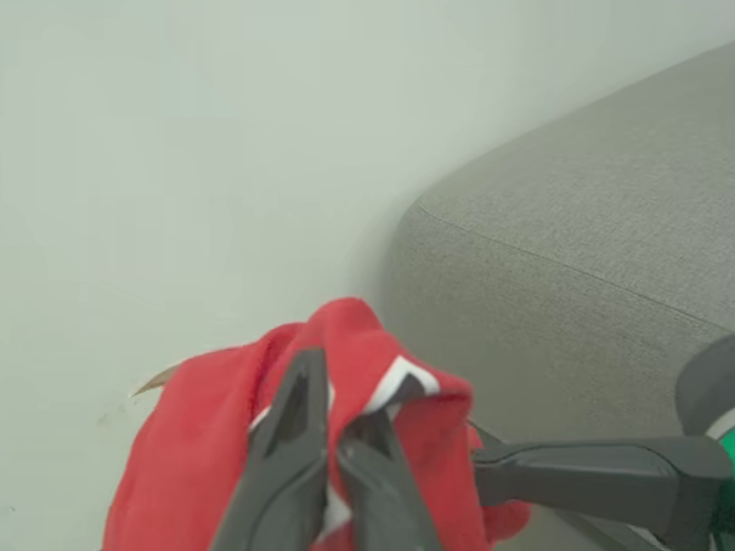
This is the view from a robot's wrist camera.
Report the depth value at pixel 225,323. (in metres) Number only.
0.640
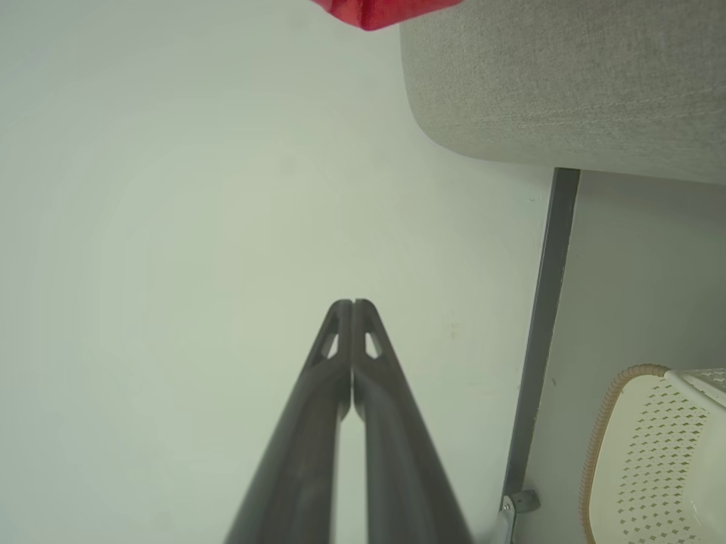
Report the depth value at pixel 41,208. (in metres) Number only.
0.509
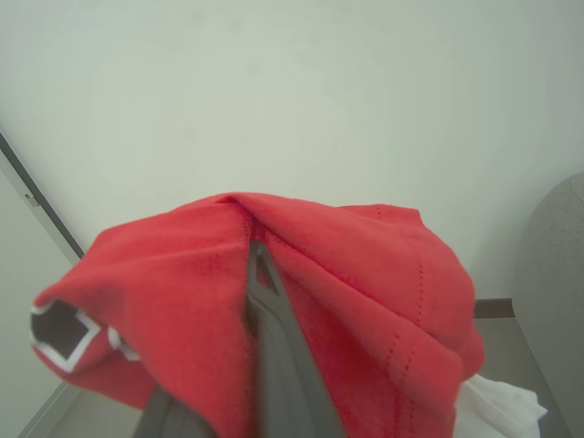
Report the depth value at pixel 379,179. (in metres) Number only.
0.523
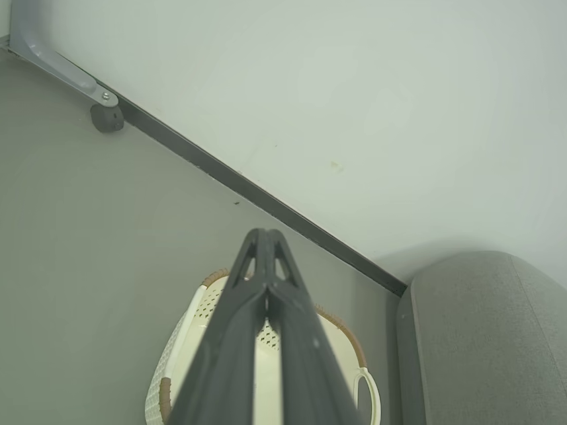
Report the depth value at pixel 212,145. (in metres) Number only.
0.699
